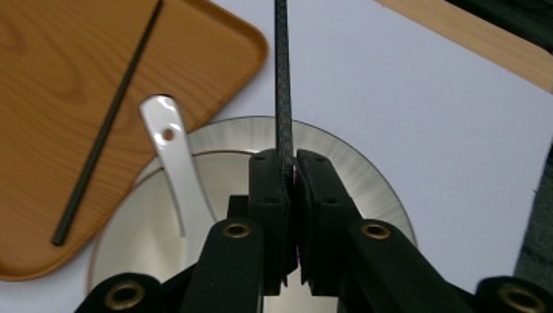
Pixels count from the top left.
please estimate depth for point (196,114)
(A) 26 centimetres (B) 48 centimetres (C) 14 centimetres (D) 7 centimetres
A
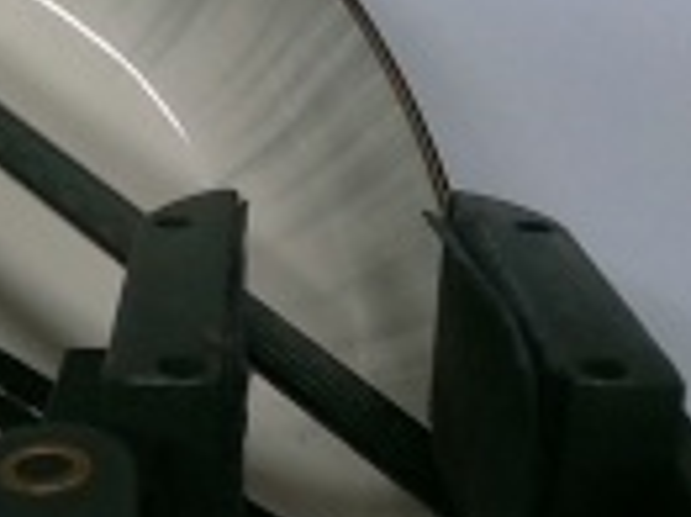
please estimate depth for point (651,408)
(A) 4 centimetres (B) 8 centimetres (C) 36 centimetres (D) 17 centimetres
B
